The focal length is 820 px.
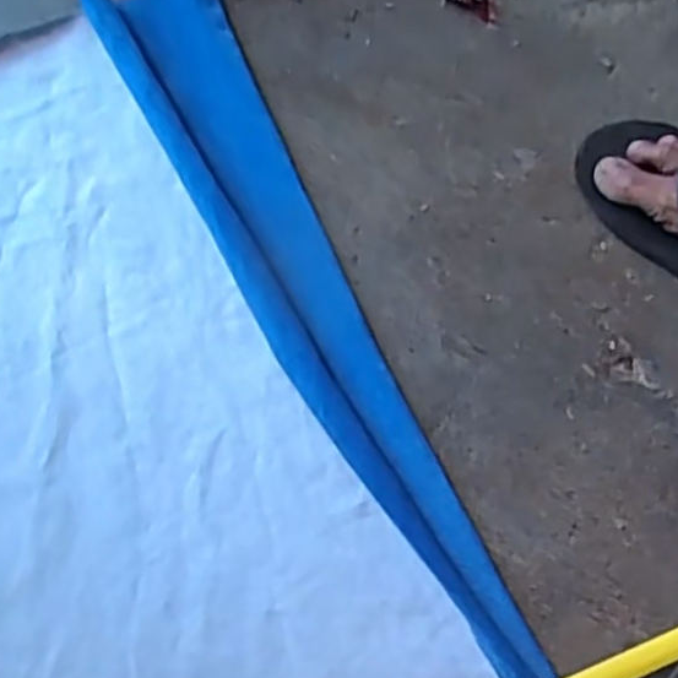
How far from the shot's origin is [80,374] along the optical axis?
0.60m

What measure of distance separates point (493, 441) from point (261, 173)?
270mm

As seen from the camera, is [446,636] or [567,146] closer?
[446,636]

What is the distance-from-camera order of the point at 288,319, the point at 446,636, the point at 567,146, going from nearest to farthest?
1. the point at 446,636
2. the point at 288,319
3. the point at 567,146

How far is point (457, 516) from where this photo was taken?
54.0 centimetres

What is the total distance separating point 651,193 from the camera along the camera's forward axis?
0.61 m

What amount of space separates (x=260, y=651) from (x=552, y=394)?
26.9cm

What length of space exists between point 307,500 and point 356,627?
89mm

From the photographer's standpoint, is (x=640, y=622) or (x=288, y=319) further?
(x=288, y=319)

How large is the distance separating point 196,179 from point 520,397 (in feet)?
0.96

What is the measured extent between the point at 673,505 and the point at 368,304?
25.8cm

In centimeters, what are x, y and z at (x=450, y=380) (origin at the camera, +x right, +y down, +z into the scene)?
(8.1, 3.2, 58.7)

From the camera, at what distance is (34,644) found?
51.9 centimetres

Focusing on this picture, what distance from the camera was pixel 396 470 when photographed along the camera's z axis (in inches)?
21.81

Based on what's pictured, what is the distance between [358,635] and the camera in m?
0.51

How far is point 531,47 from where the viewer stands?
711 millimetres

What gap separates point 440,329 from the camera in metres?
0.60

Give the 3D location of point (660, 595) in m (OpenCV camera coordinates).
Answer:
(0.214, 0.171, 0.524)

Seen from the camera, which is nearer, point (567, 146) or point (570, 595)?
point (570, 595)

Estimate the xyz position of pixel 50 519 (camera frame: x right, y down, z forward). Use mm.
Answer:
(-195, 124, 555)

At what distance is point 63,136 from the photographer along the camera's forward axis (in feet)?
2.27

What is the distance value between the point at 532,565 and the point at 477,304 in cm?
19.4

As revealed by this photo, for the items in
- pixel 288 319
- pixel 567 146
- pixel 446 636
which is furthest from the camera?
pixel 567 146
